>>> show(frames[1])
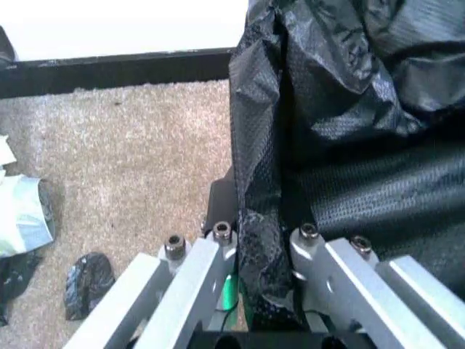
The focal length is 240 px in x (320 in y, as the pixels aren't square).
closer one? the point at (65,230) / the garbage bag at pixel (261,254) the garbage bag at pixel (261,254)
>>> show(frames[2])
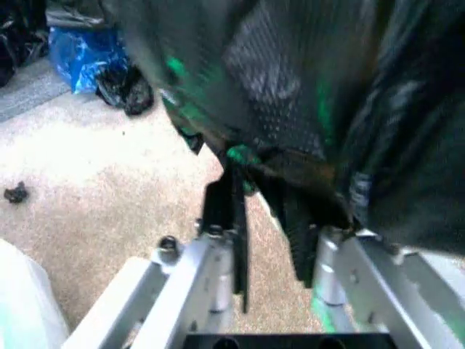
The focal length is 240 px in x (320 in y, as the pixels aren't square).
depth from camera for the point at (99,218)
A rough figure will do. around 468 mm
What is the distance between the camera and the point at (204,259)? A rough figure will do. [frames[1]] around 77 mm
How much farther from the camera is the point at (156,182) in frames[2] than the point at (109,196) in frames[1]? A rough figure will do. 152 mm
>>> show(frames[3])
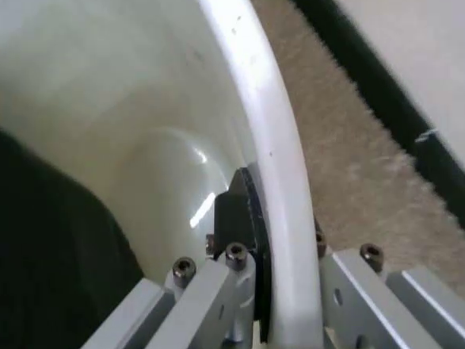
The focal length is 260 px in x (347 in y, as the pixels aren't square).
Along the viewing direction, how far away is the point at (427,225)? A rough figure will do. around 333 mm
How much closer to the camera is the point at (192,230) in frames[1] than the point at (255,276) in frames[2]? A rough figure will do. 73 mm
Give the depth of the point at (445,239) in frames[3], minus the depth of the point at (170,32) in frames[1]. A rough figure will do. -61 mm
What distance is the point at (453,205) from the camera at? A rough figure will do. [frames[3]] around 322 mm
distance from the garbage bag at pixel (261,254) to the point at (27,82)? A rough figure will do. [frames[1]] around 501 mm
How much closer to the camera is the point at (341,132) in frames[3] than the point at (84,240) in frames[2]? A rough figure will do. 99 mm
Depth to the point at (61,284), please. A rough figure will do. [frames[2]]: around 408 mm
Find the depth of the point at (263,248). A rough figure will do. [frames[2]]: around 445 mm
